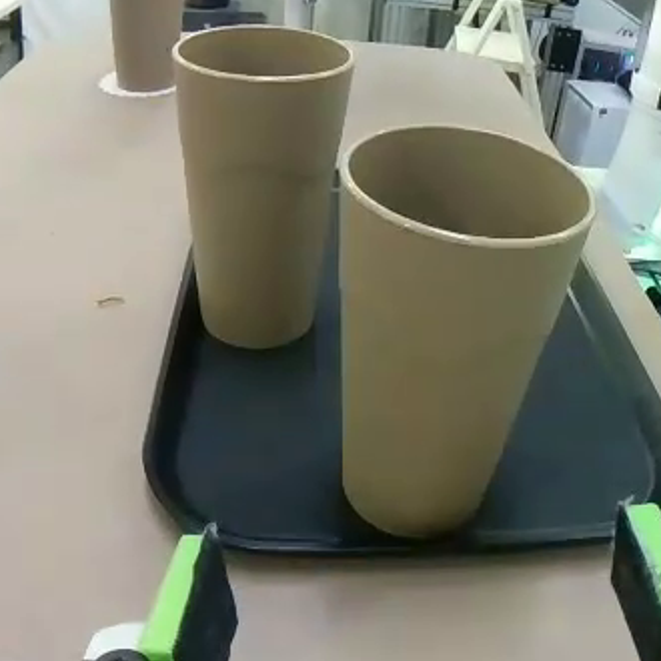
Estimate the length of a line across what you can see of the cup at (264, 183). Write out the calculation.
Real span ≈ 16.7 cm
Edges: (264, 27), (264, 347)
Span in pixels = 347 - 27 = 320 px
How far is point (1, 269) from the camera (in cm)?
41.4
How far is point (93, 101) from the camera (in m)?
0.659
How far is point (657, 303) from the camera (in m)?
0.672
